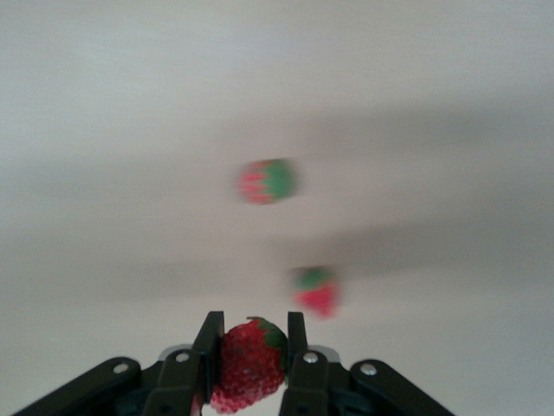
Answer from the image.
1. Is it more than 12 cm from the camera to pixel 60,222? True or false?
true
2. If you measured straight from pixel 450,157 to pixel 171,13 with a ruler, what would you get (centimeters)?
20.6 cm
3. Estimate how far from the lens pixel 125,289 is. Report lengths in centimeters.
28.6 cm
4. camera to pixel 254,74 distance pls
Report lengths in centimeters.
22.0 cm
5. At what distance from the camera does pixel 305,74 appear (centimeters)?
21.7 cm
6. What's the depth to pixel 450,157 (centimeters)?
22.9 cm
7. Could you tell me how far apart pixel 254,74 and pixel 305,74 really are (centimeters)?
3.3 cm
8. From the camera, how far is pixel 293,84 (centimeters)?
22.0 cm
